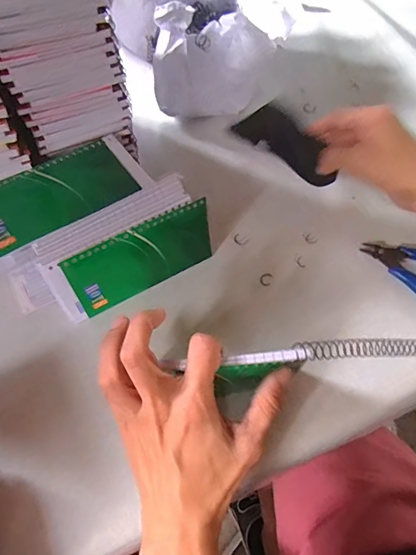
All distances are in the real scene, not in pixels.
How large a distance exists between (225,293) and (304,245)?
3.77 inches

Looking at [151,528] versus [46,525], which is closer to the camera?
[151,528]

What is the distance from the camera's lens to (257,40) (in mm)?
411

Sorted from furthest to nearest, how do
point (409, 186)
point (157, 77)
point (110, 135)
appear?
point (157, 77) > point (110, 135) > point (409, 186)

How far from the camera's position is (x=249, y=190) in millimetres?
441

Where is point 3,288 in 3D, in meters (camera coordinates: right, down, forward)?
(-0.191, 0.010, 0.383)

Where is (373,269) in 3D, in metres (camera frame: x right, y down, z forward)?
(0.160, -0.008, 0.397)

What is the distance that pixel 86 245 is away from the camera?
1.050 feet

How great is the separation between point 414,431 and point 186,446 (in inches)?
39.56

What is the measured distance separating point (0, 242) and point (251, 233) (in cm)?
23.0

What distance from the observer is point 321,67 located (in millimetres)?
555

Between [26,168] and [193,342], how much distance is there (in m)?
0.224

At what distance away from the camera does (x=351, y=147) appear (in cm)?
34.9

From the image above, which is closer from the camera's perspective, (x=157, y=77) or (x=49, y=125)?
(x=49, y=125)

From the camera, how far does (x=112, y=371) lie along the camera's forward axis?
0.257 metres

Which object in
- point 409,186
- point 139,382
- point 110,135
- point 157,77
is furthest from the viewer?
point 157,77

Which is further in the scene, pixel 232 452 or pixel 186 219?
pixel 186 219

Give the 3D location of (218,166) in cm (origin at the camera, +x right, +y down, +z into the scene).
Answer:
(1.2, -12.6, 46.2)

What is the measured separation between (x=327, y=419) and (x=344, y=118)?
24.9cm

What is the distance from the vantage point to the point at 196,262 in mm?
395

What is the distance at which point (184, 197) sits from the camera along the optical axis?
34.6 centimetres

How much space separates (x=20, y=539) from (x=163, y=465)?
0.409 ft

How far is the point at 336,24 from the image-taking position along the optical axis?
0.604m
